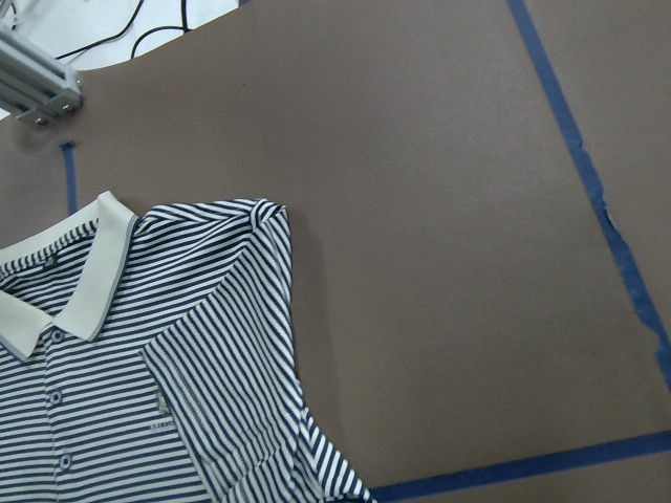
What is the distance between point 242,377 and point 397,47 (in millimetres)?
270

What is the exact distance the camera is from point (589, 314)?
28.6 centimetres

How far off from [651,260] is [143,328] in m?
0.354

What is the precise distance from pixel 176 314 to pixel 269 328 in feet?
0.292

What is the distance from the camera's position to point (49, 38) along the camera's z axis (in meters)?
0.668

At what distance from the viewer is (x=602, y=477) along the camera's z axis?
26.6cm

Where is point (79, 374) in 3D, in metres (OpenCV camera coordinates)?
(-0.206, 0.100, 0.387)

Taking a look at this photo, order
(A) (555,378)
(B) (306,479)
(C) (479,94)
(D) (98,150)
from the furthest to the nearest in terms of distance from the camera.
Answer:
(D) (98,150) > (C) (479,94) > (B) (306,479) > (A) (555,378)

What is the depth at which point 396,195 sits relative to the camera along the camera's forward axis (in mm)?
342

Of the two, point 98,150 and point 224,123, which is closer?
point 224,123

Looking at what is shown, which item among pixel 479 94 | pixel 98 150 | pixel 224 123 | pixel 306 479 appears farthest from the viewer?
pixel 98 150

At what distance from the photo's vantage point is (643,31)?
311 mm

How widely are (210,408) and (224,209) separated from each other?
5.87 inches

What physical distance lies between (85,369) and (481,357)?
0.305 m

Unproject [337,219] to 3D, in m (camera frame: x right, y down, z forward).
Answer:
(0.000, -0.022, 0.353)

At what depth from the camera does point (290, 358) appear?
32.6cm

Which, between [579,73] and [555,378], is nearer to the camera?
[555,378]

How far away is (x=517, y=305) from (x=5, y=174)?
1.591 ft

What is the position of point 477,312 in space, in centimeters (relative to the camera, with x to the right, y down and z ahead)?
(8.9, 4.0, 30.6)

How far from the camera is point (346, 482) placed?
303mm

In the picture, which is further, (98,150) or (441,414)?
(98,150)

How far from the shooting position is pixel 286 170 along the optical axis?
0.376 metres

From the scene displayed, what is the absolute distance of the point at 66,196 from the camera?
444mm
